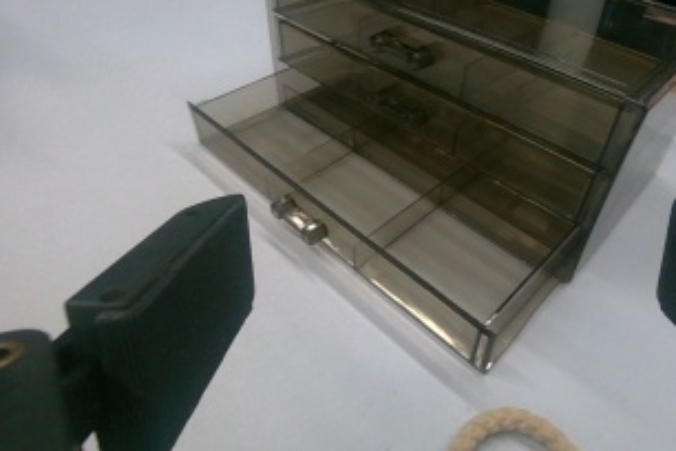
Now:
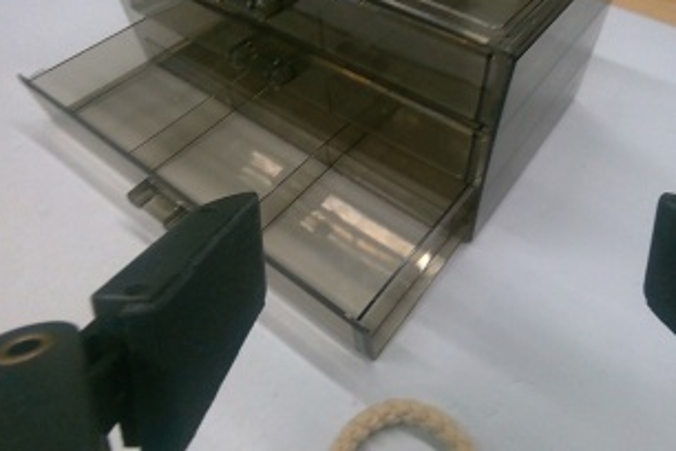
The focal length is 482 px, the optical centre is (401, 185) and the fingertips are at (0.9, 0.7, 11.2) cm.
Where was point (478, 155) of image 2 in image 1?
[593, 196]
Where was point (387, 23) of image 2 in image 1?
[528, 76]
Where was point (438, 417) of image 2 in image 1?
[551, 428]
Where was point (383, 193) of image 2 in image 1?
[486, 232]
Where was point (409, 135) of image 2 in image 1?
[523, 178]
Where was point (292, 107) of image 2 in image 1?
[413, 150]
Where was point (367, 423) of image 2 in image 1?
[486, 424]
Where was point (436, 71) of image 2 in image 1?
[566, 119]
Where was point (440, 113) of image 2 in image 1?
[564, 156]
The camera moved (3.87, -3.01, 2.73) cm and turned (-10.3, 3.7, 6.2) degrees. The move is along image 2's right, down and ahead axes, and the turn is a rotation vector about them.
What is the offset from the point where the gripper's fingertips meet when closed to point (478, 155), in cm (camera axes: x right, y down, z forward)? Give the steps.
Match in image 1: (593, 196)
Lens distortion: small
With the camera's turn undone = (593, 196) rotated by (10.3, -3.7, -6.2) degrees = (556, 90)
Parallax in x = 556 - 478 = 78 px
Pixels from centre = 556 - 401 = 155 px
Depth = (focal length * move right - pixels from centre * move ahead) / parallax = (482 * 3.87 - 155 * 2.73) / 78 = (1865.34 - 423.15) / 78 = 1442.19 / 78 = 18.5 cm
Right of the camera = (x - centre x) * depth / focal length = (478 - 401) * 18.5 / 482 = 3.0 cm
Down from the camera = (y - centre y) * depth / focal length = (155 - 185) * 18.5 / 482 = -1.2 cm
Offset = (right, down, depth) - fingertips = (3.0, -1.2, 18.5) - (0.9, 0.7, 11.2) = (2.1, -1.9, 7.3) cm
If I closed now, would that point be between the fingertips? no
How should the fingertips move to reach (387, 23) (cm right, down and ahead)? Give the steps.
Match in image 1: (528, 76)
Lens distortion: small
With the camera's turn undone = (528, 76) rotated by (10.3, -3.7, -6.2) degrees = (484, -30)
Parallax in x = 484 - 387 = 97 px
Pixels from centre = 484 - 401 = 83 px
Depth = (focal length * move right - pixels from centre * move ahead) / parallax = (482 * 3.87 - 83 * 2.73) / 97 = (1865.34 - 226.59) / 97 = 1638.75 / 97 = 16.9 cm
Right of the camera = (x - centre x) * depth / focal length = (387 - 401) * 16.9 / 482 = -0.5 cm
Down from the camera = (y - centre y) * depth / focal length = (23 - 185) * 16.9 / 482 = -5.7 cm
Offset = (right, down, depth) - fingertips = (-0.5, -5.7, 16.9) - (0.9, 0.7, 11.2) = (-1.4, -6.4, 5.7) cm
If I closed now, would that point be between the fingertips? no
